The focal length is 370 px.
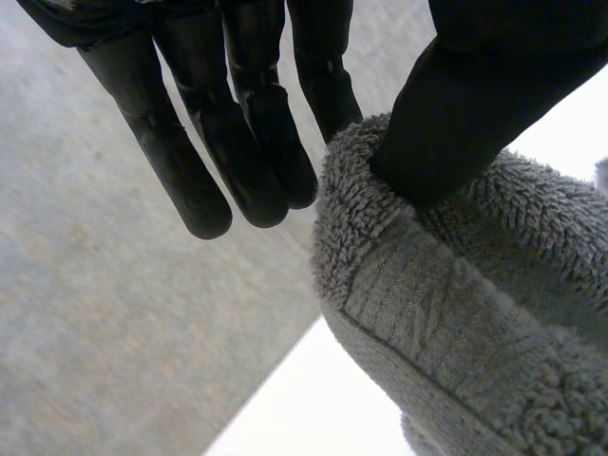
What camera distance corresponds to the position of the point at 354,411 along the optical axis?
416 millimetres

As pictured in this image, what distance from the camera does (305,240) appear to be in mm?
735

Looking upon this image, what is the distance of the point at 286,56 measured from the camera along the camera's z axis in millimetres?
753

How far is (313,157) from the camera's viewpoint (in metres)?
0.754

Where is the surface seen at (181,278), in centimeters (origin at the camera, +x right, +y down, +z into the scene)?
(-21.7, 8.4, 65.8)

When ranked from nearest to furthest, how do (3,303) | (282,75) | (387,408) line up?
(387,408), (3,303), (282,75)

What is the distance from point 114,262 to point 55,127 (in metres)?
0.244

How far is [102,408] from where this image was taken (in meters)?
0.603

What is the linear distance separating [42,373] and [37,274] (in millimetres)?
157

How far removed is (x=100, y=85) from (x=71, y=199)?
205 mm

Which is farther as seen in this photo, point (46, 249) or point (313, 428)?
point (46, 249)

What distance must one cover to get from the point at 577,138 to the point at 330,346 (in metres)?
0.465

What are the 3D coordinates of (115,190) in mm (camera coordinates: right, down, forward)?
(-325, -70, 636)

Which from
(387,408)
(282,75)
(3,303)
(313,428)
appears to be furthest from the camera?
(282,75)

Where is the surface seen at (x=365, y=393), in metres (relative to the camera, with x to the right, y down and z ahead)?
(0.069, 0.187, 0.427)

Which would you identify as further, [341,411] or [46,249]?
[46,249]

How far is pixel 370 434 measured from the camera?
1.216 ft

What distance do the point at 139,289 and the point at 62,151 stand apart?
26.2cm

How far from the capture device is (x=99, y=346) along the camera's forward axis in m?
0.609

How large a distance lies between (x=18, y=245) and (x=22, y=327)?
0.421 feet

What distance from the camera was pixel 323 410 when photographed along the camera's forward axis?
464 millimetres

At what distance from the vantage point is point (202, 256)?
672mm
